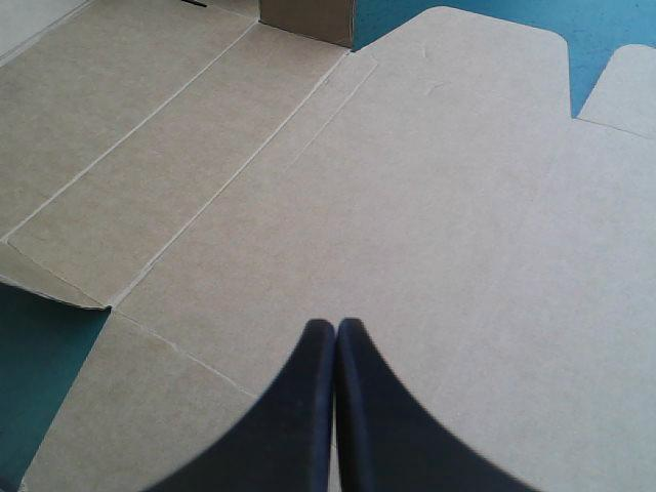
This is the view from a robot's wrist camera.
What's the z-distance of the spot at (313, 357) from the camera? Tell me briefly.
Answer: Estimated at 9.8 cm.
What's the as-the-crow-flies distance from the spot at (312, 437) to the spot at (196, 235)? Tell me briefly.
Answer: Roughly 26.8 cm in a straight line.
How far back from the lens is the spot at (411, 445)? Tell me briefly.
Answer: The spot at (411, 445) sits about 7.0 cm away.
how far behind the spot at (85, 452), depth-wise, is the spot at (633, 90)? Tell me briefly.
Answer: The gap is 13.5 cm.
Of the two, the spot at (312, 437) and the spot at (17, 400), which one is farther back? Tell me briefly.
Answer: Looks like the spot at (17, 400).
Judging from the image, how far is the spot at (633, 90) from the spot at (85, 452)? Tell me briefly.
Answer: Best guess: 43.0 cm.
